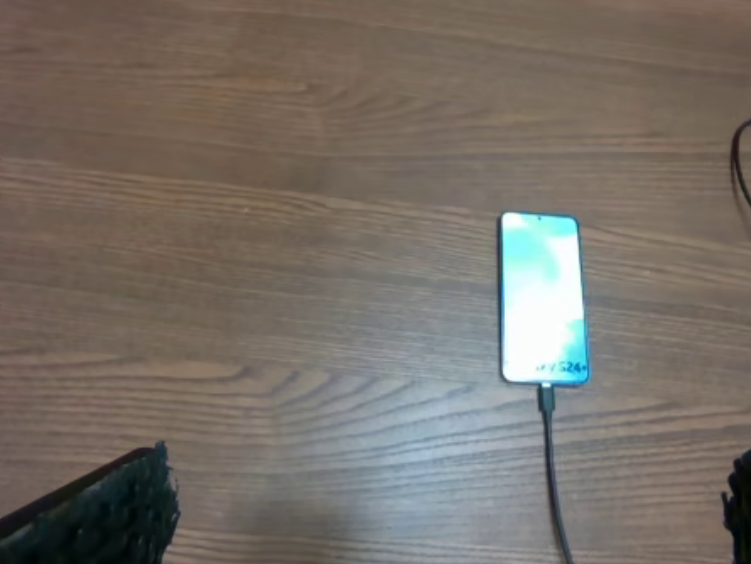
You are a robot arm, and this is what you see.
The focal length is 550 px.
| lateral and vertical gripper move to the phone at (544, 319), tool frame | Right 3.7 inches / down 6.4 inches. |
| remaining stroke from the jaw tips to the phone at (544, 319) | 13.4 inches. |
